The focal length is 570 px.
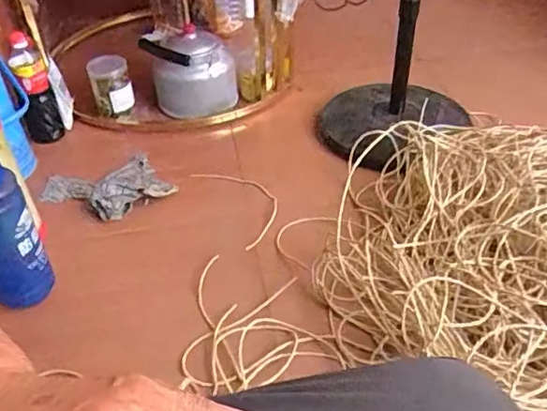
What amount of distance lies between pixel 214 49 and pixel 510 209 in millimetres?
786

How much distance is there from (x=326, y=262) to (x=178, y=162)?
514 mm

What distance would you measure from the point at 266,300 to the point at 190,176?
391 mm

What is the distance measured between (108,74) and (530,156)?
0.931 metres

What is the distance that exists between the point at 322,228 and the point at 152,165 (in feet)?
1.395

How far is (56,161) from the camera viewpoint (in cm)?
144.7

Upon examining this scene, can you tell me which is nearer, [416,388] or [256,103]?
[416,388]

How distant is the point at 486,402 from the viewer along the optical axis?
309 mm

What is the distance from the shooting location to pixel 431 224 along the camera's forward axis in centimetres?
100.5

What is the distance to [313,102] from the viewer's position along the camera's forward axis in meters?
1.433

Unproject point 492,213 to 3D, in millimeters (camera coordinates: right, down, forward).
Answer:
(375, 14, 974)

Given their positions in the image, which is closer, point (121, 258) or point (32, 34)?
point (121, 258)

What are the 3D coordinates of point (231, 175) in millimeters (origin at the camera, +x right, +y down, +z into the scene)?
(-91, -65, 1245)

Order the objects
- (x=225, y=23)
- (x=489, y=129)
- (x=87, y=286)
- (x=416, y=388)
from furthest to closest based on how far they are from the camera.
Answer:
(x=225, y=23), (x=489, y=129), (x=87, y=286), (x=416, y=388)

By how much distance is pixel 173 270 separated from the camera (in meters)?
1.084

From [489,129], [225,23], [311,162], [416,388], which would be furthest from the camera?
[225,23]

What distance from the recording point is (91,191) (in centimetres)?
119.5

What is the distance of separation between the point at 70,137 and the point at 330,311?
0.850 meters

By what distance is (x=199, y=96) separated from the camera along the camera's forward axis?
1.376m

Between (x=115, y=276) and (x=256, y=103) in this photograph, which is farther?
(x=256, y=103)

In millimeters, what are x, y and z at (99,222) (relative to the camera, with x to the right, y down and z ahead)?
(-361, 36, 1178)

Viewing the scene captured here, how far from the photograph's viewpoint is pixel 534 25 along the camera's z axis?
1.708 meters

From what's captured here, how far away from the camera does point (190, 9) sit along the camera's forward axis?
166.8 centimetres
